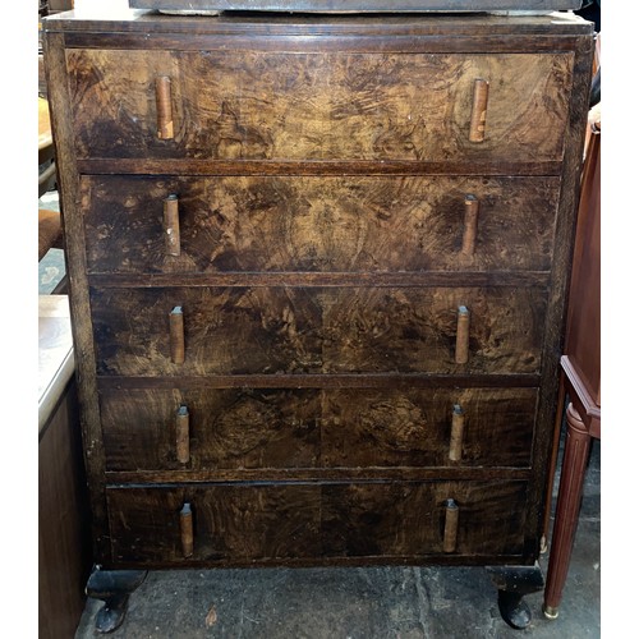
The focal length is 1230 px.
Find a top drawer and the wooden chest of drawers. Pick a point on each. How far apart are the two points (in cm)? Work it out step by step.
Top drawer: pixel (316, 106), depth ≈ 187.5 cm
Wooden chest of drawers: pixel (317, 280), depth ≈ 198.2 cm
Offset across the image ≈ 26.2 cm
Depth offset = 198.2 − 187.5 = 10.7 cm
Distance = √(offset across the image² + depth offset²) = √(26.2² + 10.7²) = 28.3 cm
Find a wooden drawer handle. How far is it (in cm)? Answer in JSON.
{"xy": [478, 111], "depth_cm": 186.7}
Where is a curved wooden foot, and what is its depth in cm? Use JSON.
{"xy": [113, 594], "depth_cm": 220.6}
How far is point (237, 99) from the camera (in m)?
1.868
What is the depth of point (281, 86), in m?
1.862
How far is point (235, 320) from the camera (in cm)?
200.8
